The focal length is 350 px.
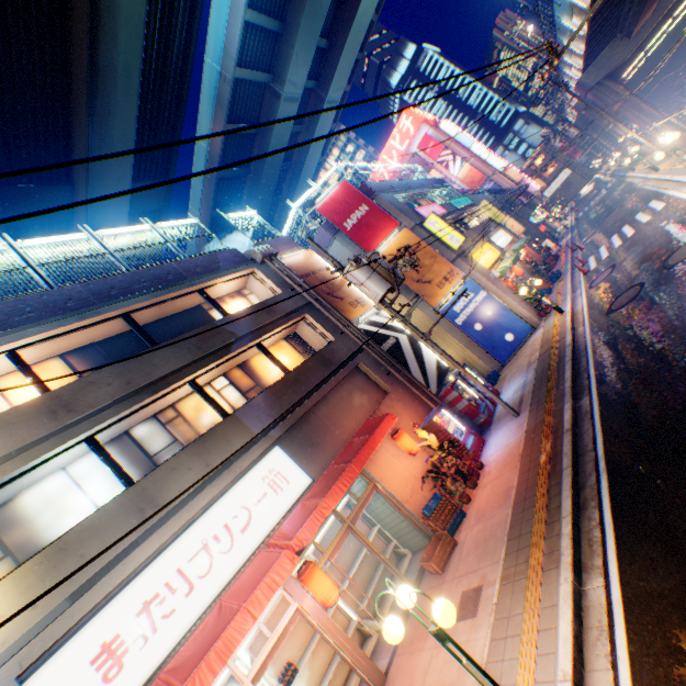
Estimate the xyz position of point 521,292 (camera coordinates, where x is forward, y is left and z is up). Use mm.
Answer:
(16938, -8680, 2445)

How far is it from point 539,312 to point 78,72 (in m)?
26.5

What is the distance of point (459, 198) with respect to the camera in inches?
1215

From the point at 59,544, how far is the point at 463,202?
3287cm

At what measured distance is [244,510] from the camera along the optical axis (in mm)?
8558

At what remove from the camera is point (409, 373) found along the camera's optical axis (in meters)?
14.3

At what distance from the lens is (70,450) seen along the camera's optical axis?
306 inches

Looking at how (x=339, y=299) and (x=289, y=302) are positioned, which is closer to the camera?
(x=289, y=302)

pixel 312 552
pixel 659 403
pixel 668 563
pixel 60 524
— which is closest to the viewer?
pixel 668 563

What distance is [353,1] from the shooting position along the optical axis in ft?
82.8

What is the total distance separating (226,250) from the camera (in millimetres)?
14865

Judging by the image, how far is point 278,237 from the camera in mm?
17755

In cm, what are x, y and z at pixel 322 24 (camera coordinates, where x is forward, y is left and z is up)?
(2373, 139, 2152)

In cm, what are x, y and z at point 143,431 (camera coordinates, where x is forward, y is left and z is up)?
(950, 537, -239)

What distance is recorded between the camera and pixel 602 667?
441 centimetres

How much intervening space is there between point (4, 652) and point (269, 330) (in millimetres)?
9341

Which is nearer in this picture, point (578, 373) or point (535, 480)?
point (535, 480)

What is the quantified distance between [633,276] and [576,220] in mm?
32779

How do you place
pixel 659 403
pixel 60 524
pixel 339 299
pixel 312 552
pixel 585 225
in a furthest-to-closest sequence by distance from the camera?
pixel 585 225
pixel 339 299
pixel 312 552
pixel 60 524
pixel 659 403

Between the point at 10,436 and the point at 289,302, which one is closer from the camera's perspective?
the point at 10,436

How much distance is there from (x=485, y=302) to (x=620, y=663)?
16.5 m

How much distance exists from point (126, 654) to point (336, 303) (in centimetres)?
1238

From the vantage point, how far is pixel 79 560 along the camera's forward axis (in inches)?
256
